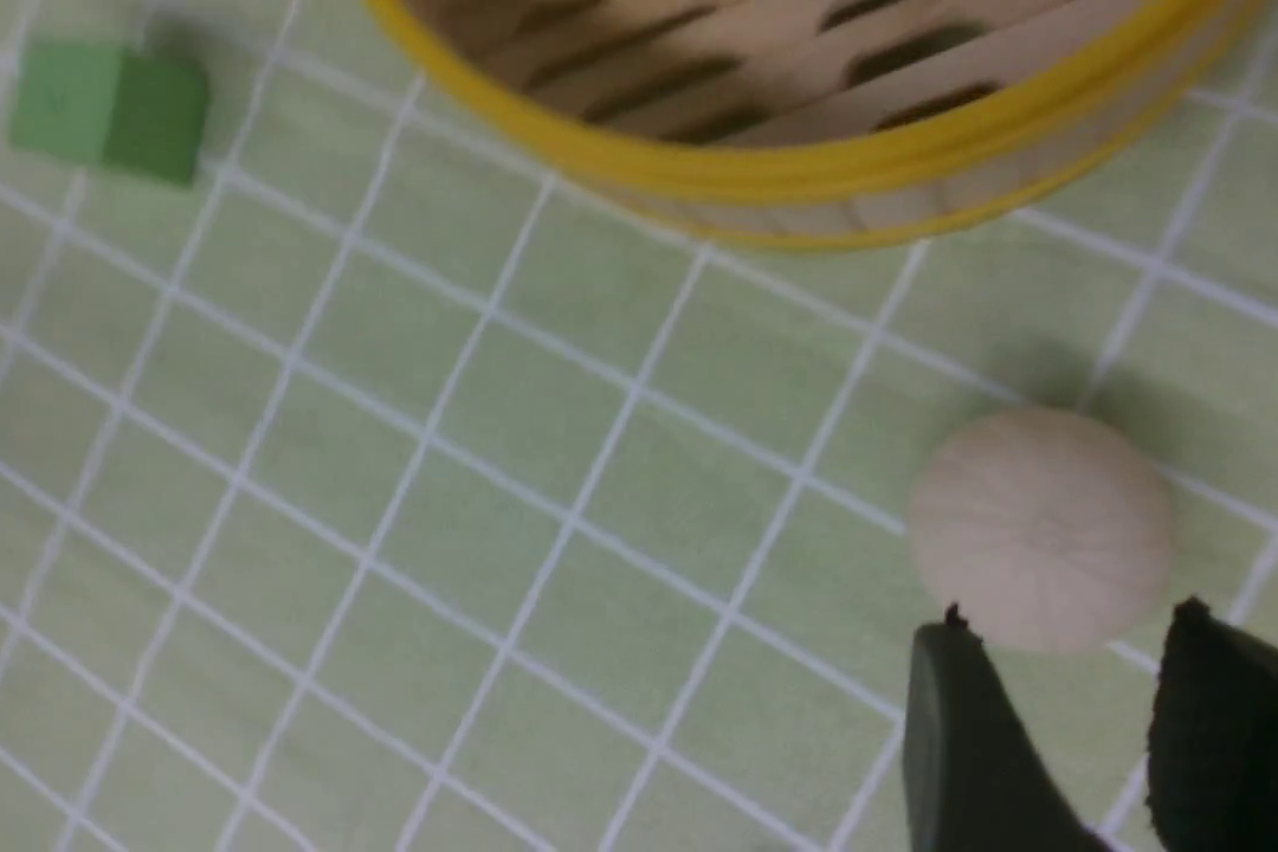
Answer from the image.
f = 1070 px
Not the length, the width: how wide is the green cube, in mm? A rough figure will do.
Somewhere near 33 mm.
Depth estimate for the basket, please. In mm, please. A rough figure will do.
It's 238 mm away.
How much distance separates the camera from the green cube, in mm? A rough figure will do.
It's 296 mm away.
